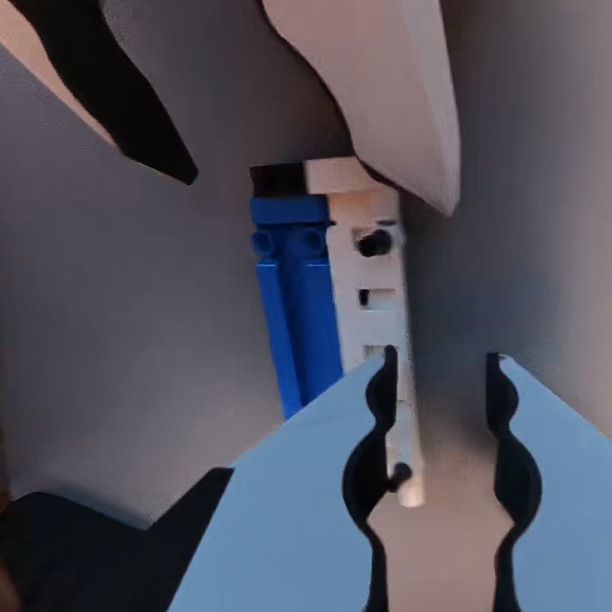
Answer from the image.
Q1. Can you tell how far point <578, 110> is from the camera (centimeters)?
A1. Somewhere near 12.4 cm.

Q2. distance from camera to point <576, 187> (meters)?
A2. The depth is 0.127 m.

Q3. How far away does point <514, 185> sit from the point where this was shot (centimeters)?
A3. Estimated at 13.6 cm.

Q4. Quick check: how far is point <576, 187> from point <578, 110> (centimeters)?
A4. Close to 1.6 cm.

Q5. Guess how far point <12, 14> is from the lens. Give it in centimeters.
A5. 13.3 cm, roughly.

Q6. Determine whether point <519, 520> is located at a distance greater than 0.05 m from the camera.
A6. yep

